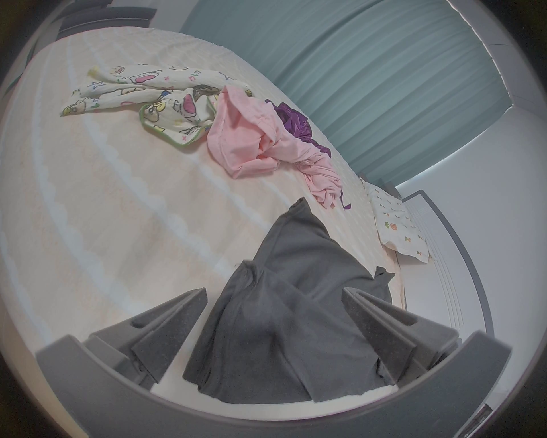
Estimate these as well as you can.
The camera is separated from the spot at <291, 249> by 8.2 inches.
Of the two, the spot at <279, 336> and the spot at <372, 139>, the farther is the spot at <372, 139>.
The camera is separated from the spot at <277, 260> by 7.2 inches.
